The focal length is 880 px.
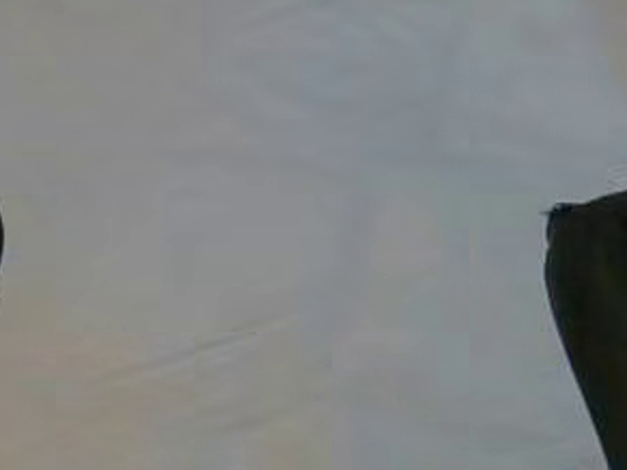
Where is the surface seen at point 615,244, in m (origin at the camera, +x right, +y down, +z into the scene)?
(0.030, 0.001, 0.094)

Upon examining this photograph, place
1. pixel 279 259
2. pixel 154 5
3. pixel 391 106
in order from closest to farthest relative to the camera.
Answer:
1. pixel 279 259
2. pixel 391 106
3. pixel 154 5

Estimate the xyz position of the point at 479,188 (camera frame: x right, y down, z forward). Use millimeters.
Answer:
(60, -17, 336)

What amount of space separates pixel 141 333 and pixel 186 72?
140 mm

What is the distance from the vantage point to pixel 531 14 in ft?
1.300

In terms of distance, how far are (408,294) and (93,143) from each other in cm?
15.3

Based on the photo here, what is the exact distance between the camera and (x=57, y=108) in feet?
1.280

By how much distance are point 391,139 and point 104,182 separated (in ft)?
0.385

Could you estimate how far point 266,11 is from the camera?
1.373 ft

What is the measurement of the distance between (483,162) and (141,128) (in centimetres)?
14.3

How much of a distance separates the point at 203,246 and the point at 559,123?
145 millimetres

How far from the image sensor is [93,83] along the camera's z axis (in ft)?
1.309

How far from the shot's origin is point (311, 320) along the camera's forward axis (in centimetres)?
30.5

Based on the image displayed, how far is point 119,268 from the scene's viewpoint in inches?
12.84

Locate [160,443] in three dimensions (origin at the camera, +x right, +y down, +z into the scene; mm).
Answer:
(-49, 65, 281)

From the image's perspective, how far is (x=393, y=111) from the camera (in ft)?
1.201

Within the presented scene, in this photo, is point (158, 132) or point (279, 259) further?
point (158, 132)

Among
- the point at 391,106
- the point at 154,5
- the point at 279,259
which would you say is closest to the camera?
the point at 279,259

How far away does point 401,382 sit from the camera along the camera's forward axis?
0.289m

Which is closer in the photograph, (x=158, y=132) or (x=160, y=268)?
(x=160, y=268)

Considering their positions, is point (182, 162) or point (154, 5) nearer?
point (182, 162)

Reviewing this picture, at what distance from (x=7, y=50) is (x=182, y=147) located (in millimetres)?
128

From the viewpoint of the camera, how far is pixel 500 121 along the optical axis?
0.357 metres
